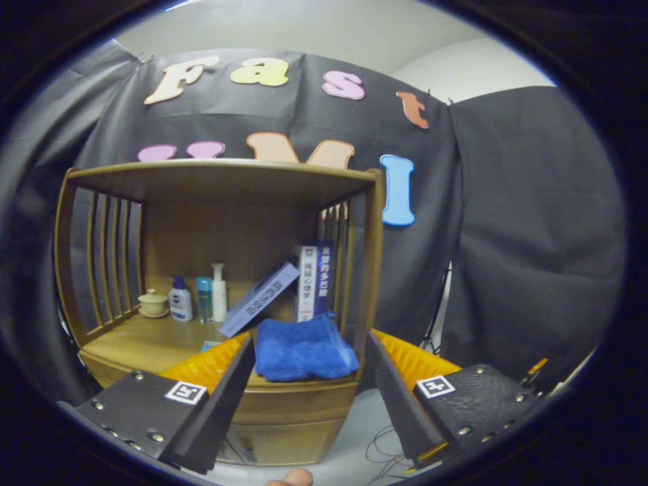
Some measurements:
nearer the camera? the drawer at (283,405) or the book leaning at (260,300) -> drawer
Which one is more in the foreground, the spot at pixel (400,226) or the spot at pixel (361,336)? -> spot at pixel (361,336)
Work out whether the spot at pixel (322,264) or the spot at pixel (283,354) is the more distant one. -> spot at pixel (322,264)
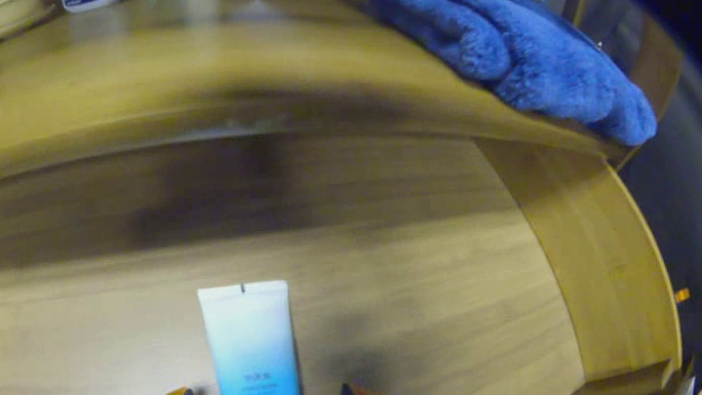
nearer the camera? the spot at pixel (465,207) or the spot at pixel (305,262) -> spot at pixel (305,262)
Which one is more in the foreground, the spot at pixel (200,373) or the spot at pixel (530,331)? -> spot at pixel (200,373)
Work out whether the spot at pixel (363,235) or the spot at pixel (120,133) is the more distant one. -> spot at pixel (363,235)
